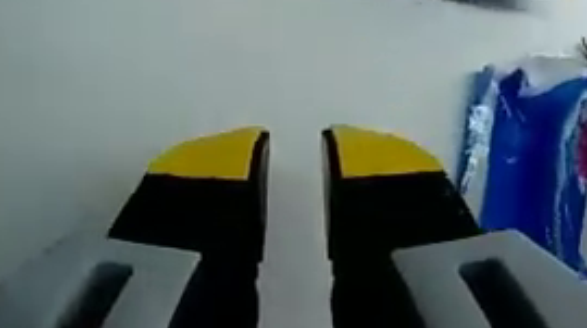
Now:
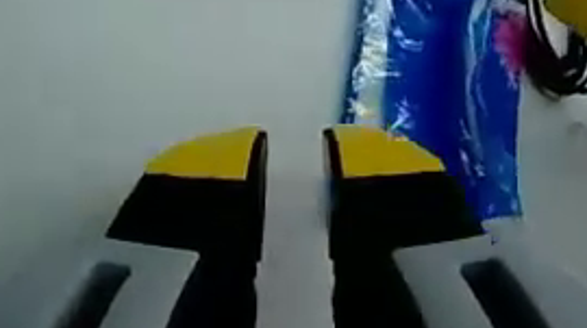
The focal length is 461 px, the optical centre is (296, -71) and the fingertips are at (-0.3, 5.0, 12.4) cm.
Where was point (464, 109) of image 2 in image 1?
[551, 222]
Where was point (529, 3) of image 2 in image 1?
out of view
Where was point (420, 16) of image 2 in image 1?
[516, 128]
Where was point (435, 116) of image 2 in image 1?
[523, 223]
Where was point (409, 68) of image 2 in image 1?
[505, 178]
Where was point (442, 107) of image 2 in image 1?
[531, 217]
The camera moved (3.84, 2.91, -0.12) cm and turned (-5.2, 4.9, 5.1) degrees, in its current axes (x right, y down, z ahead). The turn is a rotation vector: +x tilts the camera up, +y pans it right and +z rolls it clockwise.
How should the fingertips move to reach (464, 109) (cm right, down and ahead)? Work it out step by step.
In image 1: (551, 222)
Lens distortion: too large to triangulate
Depth by eye ≈ 16.4 cm
Right of the camera ≈ 6.6 cm
Down from the camera ≈ 7.1 cm
Offset = (right, down, depth) - fingertips = (6.6, 7.1, 16.4) - (-0.3, 5.0, 12.4) = (6.9, 2.1, 4.0) cm
If I closed now, would that point be between the fingertips? no
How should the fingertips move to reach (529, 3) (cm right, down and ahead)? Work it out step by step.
In image 1: out of view, so can't triangulate
Depth by eye ≈ 24.8 cm
Right of the camera ≈ 13.9 cm
Down from the camera ≈ 4.4 cm
Offset = (right, down, depth) - fingertips = (13.9, 4.4, 24.8) - (-0.3, 5.0, 12.4) = (14.2, -0.6, 12.4) cm
If I closed now, would that point be between the fingertips? no
